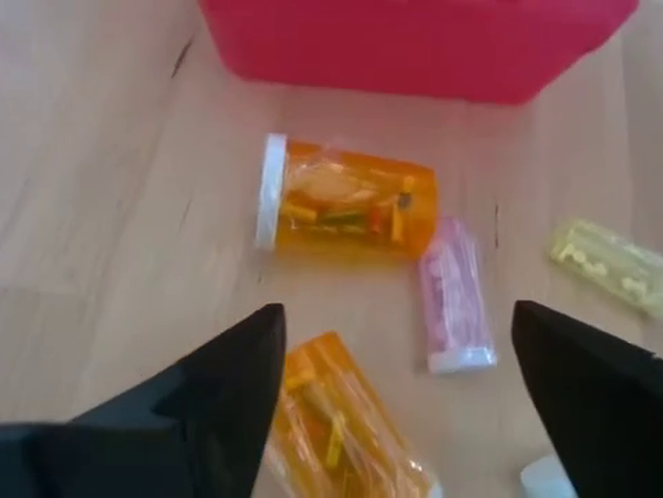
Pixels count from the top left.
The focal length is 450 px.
The surface at x=62, y=313 is further than the surface at x=250, y=323 by how much? (Unit: centimetres) Reply in plain English. Around 8 centimetres, I think.
Between the surface at x=397, y=122 and the surface at x=62, y=313, what's the distance? (Unit: centimetres) Reply in plain English. 17 centimetres
please estimate depth for the surface at x=524, y=231
(Unit: centimetres) Reply in plain English. It's roughly 21 centimetres from the lens.
Estimate depth: the surface at x=397, y=122. (Unit: centimetres) Reply in plain English. 22 centimetres or so.
What's the distance between the surface at x=156, y=140 and the surface at x=524, y=231? (Unit: centimetres) Reply in plain English. roughly 18 centimetres
